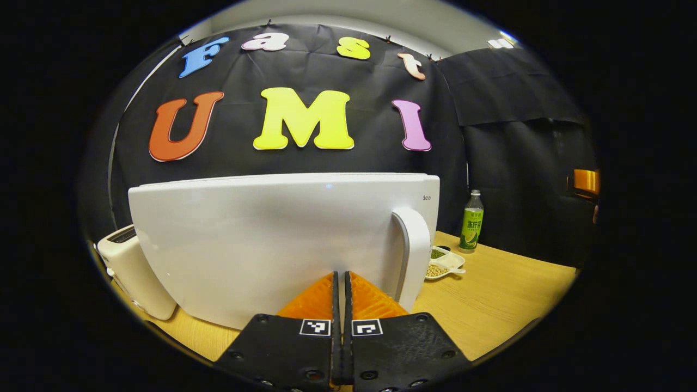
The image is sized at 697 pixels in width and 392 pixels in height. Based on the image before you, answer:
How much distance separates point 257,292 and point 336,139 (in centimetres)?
59.0

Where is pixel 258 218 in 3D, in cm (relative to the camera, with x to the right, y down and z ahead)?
(-6.7, 1.7, 11.8)

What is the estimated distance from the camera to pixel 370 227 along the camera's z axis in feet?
0.491

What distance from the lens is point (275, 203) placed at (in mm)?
122

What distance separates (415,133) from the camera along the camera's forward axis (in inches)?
27.42

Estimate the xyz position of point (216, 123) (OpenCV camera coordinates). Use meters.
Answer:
(-0.456, -0.298, 0.425)

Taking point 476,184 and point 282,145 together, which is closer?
point 282,145

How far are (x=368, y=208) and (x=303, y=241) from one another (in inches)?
2.50

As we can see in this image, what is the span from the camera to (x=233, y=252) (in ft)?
0.372

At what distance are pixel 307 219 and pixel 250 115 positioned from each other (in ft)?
1.910

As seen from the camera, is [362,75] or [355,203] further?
[362,75]

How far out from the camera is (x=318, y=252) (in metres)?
0.137

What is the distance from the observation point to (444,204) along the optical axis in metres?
0.810

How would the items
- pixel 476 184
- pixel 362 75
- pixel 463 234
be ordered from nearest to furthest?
pixel 463 234 < pixel 362 75 < pixel 476 184

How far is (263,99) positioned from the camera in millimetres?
492

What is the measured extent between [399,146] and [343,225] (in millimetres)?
647

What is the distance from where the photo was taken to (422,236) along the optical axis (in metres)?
0.134

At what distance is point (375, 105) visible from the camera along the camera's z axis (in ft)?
2.138

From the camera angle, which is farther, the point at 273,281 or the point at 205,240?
the point at 273,281

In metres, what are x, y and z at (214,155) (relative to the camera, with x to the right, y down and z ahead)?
(-0.441, -0.160, 0.438)

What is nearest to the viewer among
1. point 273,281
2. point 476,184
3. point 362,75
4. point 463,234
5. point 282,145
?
point 273,281

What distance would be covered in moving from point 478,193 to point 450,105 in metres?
0.816
